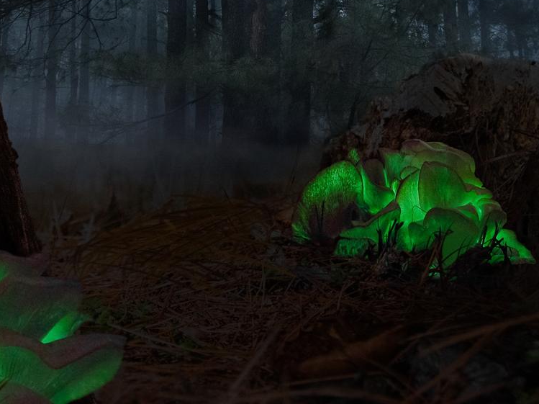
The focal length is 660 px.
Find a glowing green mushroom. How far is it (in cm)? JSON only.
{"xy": [407, 206], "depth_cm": 97.6}
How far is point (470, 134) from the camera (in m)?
1.371
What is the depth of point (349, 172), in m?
1.026
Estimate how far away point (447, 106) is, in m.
1.356
